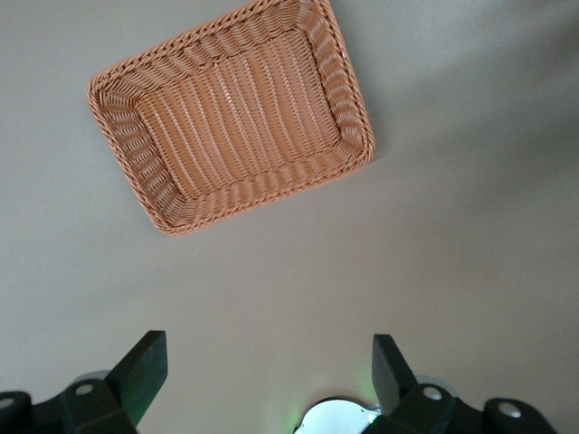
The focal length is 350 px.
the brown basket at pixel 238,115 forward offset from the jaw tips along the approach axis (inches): 15
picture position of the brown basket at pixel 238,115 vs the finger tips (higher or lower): higher
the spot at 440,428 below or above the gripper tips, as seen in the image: below
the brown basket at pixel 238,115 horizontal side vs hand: left
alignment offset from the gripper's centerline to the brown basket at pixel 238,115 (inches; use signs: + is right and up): [-3, 7]
